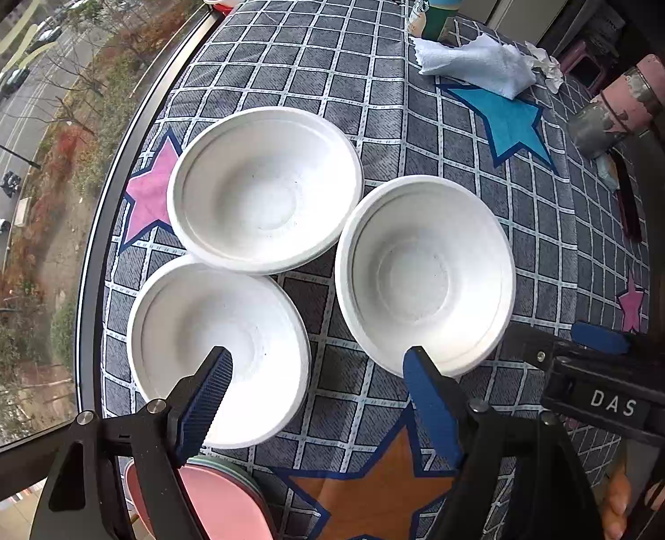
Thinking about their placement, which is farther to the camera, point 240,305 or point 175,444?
point 240,305

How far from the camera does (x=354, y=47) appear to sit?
0.237 meters

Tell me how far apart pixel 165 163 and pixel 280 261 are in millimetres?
160

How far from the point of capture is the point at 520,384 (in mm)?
208

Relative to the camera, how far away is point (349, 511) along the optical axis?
0.184 meters

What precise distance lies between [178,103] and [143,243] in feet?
0.508

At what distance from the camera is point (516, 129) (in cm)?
24.1

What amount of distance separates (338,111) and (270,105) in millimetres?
64

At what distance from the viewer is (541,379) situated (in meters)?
0.210

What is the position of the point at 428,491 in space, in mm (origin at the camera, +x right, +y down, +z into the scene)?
(98, 215, 189)

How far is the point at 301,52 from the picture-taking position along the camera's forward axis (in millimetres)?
233

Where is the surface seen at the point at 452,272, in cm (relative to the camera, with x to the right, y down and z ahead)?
(9.6, 0.2, 20.4)

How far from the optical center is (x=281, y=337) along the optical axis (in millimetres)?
184

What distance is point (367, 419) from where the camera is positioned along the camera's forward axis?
20.0 centimetres

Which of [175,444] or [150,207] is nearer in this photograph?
[175,444]

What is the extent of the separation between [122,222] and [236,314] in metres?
0.152
